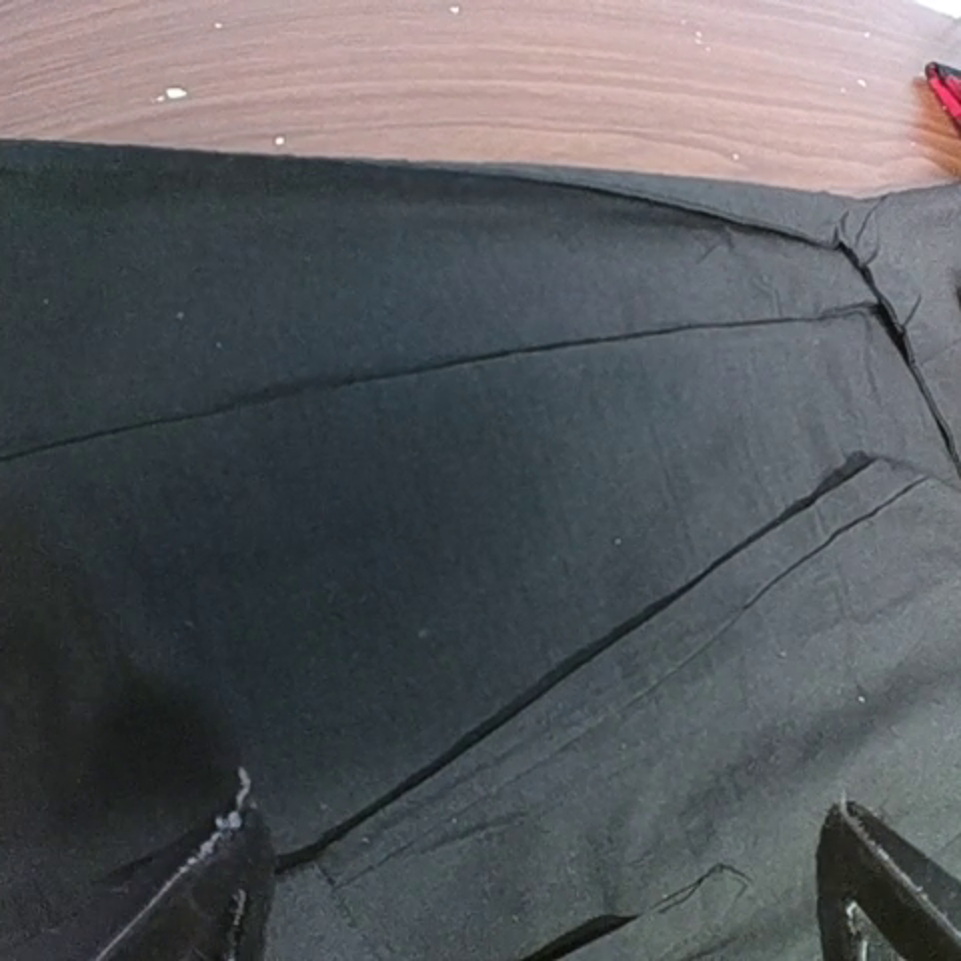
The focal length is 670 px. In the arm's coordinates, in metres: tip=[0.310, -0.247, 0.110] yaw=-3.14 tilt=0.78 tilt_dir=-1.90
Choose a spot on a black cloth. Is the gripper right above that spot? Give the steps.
Black cloth: at (581, 525)
Spot straight below the gripper: (448, 784)
Gap right in the image ≈ 0.040 m
Gap up in the image ≈ 0.078 m
Image right, in the arm's axes = (cos(yaw), sin(yaw)) = (cos(-3.14), sin(-3.14)) = (-1.000, -0.002)
Image up, in the arm's axes = (-sin(yaw), cos(yaw)) = (0.002, -1.000)
Move = gap right × image right + gap up × image up = 0.040 × (-1.000, -0.002) + 0.078 × (0.002, -1.000) = (-0.040, -0.078) m
New position = tip + move = (0.310, -0.247) + (-0.040, -0.078) = (0.270, -0.325) m
Distance to move = √((-0.040)² + (-0.078)²) = 0.088 m
Lined up (within 0.02 m)? 0.088 ≥ 0.02, so no
